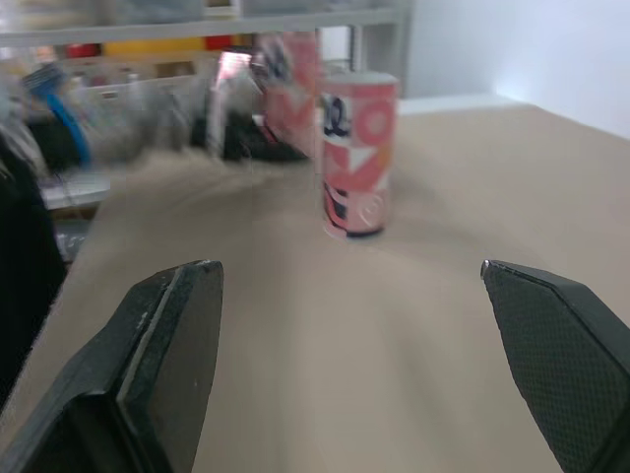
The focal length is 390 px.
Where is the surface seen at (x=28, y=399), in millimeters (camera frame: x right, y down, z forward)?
(-181, 102, 241)

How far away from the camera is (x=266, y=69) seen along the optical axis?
30.1cm

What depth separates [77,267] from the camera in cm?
36.0

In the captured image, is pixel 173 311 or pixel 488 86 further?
pixel 488 86

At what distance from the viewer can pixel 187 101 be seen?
424 mm

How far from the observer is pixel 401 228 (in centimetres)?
39.5

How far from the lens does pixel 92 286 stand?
0.34 metres

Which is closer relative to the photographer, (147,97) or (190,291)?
(190,291)

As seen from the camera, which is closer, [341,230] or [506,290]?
[506,290]

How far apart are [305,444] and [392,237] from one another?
8.68 inches

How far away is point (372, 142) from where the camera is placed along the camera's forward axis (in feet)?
1.11

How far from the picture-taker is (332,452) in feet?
0.67

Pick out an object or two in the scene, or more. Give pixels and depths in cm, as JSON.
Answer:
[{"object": "standing tube", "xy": [357, 152], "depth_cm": 34.2}]

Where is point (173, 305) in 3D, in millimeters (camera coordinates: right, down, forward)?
(-26, 12, 69)

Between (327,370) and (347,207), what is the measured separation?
0.17 metres

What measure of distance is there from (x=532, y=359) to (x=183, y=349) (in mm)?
70

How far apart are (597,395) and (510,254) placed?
31.6cm

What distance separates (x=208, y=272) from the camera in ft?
0.29
